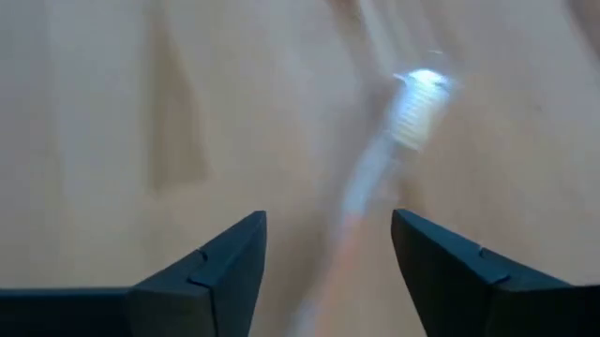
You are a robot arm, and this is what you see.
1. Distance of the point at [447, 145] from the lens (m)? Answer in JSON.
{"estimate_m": 0.138}
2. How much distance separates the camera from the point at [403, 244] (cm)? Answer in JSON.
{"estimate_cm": 9.6}
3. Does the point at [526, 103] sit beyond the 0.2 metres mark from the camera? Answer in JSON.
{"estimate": false}
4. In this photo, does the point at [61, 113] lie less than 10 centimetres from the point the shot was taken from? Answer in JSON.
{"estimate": false}
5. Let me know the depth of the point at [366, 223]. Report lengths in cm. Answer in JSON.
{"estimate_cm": 13.6}
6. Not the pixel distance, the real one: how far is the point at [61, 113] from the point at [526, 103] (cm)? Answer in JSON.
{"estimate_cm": 24.1}
